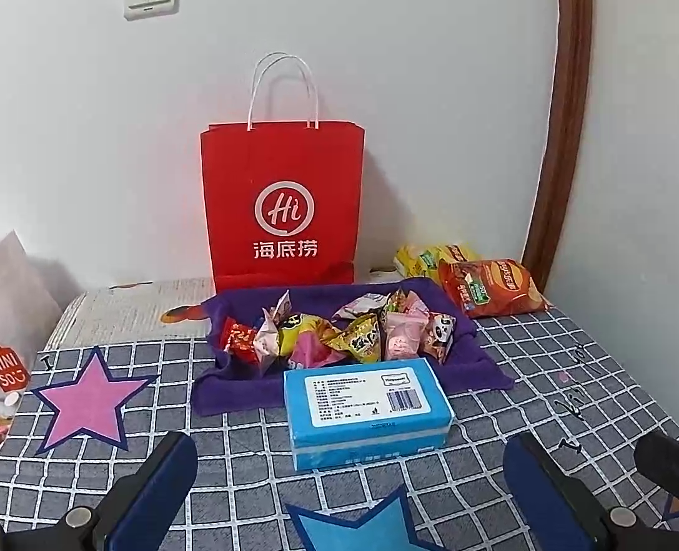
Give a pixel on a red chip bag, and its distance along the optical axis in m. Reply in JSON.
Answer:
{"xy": [491, 285], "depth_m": 0.598}

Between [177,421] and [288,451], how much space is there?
132 millimetres

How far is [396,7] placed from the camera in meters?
0.540

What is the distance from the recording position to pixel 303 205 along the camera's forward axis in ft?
1.782

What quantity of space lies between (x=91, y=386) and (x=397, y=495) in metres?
0.391

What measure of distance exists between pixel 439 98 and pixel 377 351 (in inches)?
18.98

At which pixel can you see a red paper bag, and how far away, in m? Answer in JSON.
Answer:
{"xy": [285, 207], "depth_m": 0.539}

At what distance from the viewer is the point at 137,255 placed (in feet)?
2.048

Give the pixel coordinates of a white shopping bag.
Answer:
(1, 326)

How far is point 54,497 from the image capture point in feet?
0.833

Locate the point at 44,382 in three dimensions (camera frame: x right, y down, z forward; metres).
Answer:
(-0.404, 0.127, 0.392)

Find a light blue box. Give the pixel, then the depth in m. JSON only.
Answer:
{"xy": [366, 407], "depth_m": 0.340}

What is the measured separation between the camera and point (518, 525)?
0.268 meters

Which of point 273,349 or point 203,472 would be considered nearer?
point 203,472

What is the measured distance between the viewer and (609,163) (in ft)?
1.992

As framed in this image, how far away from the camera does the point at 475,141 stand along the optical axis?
2.276 feet

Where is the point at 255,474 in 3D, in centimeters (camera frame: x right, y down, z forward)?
(-8.2, 18.7, 32.3)

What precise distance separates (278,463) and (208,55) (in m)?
0.583

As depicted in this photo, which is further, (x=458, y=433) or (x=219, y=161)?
(x=219, y=161)

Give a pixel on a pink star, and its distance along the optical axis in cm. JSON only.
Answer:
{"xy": [85, 400], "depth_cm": 38.0}

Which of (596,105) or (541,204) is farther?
(541,204)

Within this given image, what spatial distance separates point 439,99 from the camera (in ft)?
2.096

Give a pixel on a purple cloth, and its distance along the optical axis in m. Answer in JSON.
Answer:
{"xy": [232, 394], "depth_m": 0.387}
